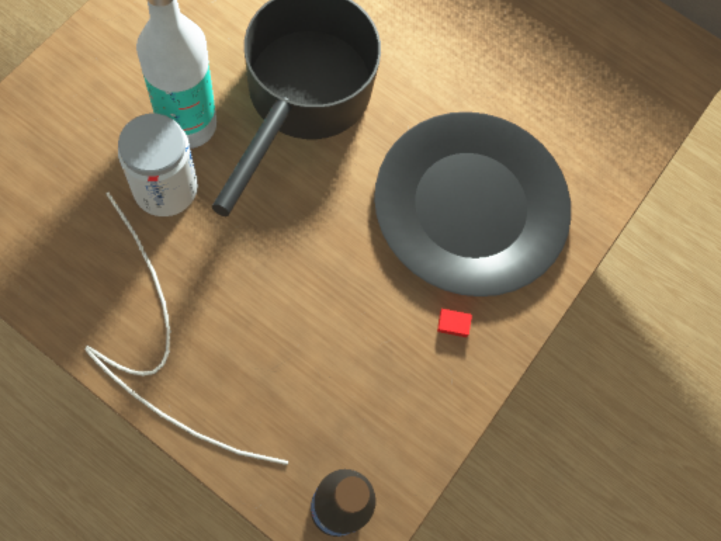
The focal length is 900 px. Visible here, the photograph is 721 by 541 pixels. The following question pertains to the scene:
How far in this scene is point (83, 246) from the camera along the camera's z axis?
1094 mm

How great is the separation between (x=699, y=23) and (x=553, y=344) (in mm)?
887

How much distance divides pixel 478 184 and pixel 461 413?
29.4 centimetres

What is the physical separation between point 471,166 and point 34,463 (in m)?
1.153

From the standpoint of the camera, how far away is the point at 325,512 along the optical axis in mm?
875

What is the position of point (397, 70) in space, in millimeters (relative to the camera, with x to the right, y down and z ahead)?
(50, -270, 1204)

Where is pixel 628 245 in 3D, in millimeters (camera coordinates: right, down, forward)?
(616, -59, 2071)

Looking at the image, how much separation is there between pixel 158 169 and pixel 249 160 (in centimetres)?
10.4

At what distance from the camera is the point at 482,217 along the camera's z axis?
1.145m

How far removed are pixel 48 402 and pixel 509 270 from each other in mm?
1138

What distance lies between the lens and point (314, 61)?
119.3 centimetres

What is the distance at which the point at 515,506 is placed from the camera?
1.875 meters

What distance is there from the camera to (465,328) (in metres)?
1.088

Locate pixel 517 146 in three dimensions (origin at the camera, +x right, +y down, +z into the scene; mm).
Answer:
(206, -162, 1170)

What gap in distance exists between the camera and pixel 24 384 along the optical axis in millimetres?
1863

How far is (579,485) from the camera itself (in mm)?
1899

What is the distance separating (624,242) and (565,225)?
0.998 meters

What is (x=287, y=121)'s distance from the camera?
1.122 meters
